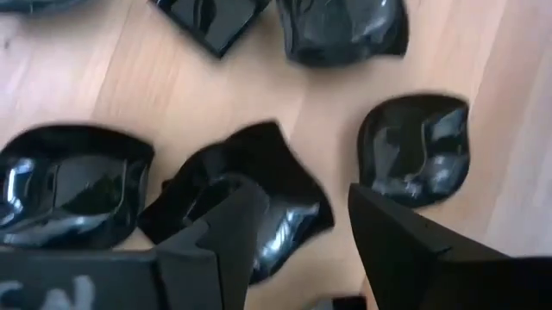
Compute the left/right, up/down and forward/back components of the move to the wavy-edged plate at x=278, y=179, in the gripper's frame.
left: 0.4 inches, down: 1.0 inches, forward: 3.0 inches
